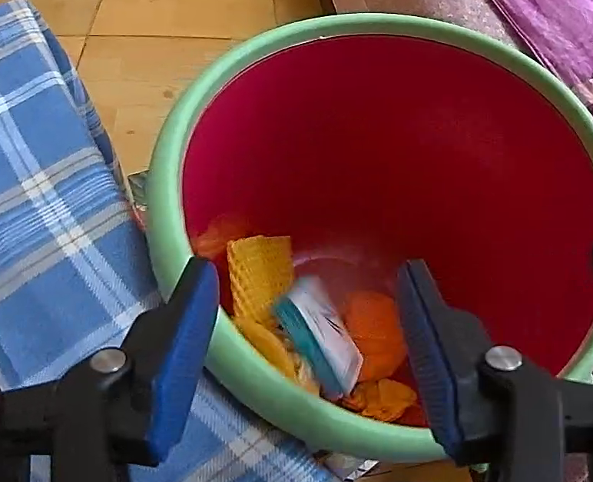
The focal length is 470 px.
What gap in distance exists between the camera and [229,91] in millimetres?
229

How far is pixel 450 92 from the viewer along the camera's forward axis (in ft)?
0.933

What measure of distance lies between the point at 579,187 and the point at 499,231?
7.9 cm

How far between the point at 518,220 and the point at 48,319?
28.0 cm

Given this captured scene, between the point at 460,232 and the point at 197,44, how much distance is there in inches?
37.60

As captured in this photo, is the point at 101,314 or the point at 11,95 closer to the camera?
the point at 101,314

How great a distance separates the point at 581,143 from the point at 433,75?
104mm

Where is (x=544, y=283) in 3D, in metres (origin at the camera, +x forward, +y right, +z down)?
(0.264, 0.152, 0.032)

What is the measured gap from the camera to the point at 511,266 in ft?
0.996

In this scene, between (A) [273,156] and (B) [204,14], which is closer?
(A) [273,156]

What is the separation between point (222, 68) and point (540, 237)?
218 mm

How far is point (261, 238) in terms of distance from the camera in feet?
1.292

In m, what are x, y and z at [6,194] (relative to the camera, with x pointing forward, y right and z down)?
(0.196, -0.139, -0.016)

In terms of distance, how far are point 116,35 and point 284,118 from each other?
0.993m

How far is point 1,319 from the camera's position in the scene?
0.554 feet

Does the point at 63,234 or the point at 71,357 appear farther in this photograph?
the point at 63,234

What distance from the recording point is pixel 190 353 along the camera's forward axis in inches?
3.69

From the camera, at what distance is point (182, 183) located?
0.631 feet

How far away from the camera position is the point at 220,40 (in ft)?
3.644

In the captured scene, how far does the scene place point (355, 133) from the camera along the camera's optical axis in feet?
1.070

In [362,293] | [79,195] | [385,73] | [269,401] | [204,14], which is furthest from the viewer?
[204,14]

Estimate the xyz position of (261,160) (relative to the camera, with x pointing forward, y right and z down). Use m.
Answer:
(0.316, -0.024, -0.054)

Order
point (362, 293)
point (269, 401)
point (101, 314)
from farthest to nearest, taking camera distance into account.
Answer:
point (362, 293), point (101, 314), point (269, 401)
